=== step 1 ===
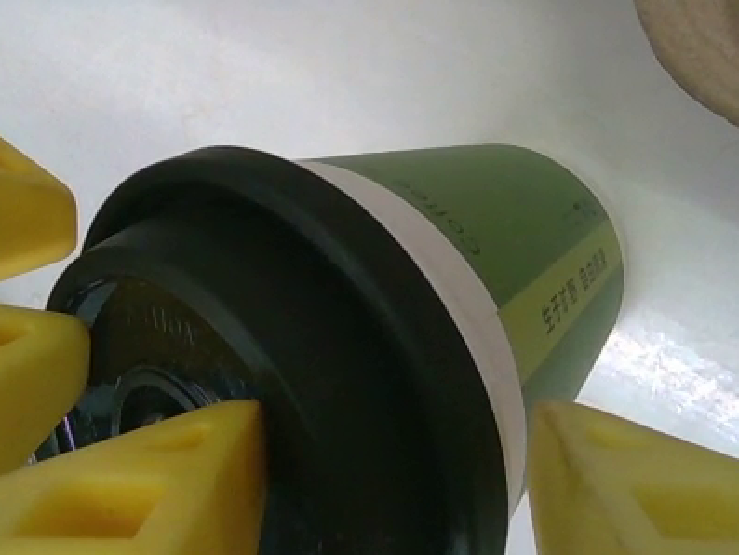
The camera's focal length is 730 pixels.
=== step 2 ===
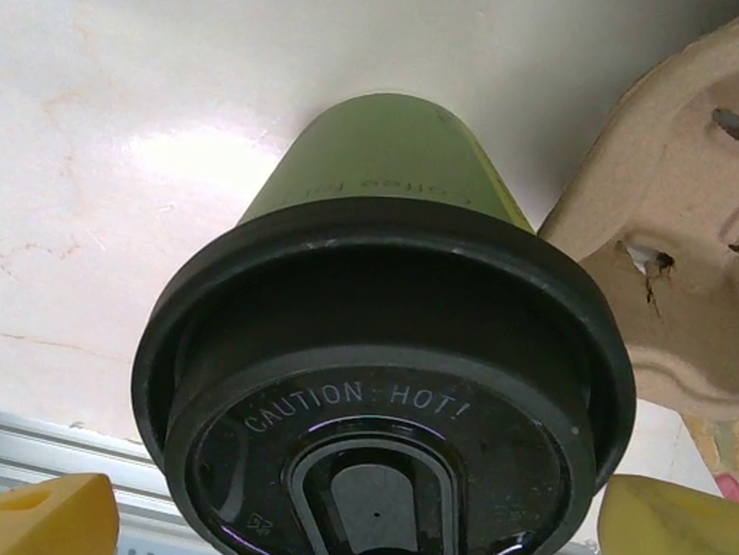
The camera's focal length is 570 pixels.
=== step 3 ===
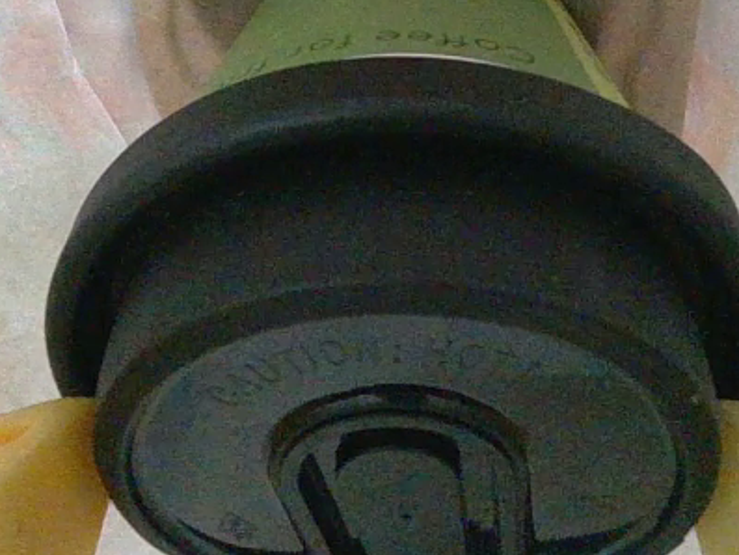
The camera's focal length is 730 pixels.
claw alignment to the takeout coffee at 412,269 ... Right 0.0 inches, then up 1.4 inches
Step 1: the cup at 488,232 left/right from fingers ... Right 0.6 inches
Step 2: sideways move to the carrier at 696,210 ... Right 4.3 inches
